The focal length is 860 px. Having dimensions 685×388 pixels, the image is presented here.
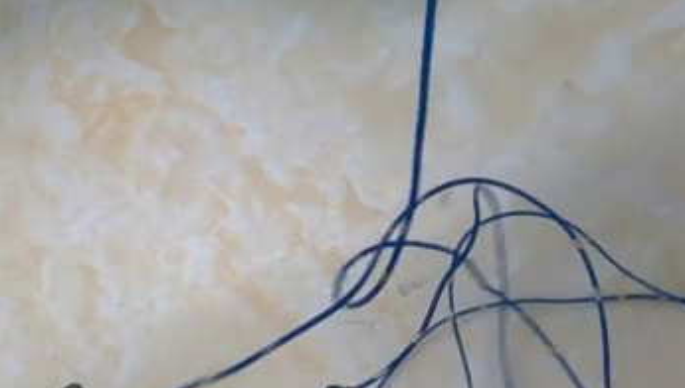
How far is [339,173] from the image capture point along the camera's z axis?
0.37m

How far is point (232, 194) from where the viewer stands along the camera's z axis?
0.38 m

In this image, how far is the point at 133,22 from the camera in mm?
434

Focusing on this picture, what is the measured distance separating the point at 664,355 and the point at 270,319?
147 mm

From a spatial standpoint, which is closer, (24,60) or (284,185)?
(284,185)

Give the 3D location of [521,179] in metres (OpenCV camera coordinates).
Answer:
(0.067, -0.005, 0.340)

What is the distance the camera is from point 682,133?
0.33 meters

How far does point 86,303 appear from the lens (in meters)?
0.38

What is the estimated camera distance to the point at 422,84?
1.210 feet

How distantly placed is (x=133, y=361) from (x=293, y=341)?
75mm

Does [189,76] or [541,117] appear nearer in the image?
[541,117]

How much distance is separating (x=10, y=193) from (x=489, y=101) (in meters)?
0.24

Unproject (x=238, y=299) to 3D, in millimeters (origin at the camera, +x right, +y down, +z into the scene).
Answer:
(-44, 45, 358)

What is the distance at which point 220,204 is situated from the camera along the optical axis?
0.38m

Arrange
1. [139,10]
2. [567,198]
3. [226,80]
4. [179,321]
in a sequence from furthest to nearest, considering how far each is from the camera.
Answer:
[139,10], [226,80], [179,321], [567,198]

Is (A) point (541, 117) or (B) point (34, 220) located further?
(B) point (34, 220)

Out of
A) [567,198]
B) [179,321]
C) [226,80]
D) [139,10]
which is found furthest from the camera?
[139,10]

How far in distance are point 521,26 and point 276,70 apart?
107 mm

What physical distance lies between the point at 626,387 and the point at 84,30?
311 mm

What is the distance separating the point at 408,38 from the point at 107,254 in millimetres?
165

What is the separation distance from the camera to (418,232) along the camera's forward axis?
34.4 centimetres

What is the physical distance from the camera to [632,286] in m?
0.31

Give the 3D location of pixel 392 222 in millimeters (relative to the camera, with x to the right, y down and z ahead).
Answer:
(19, 12, 350)
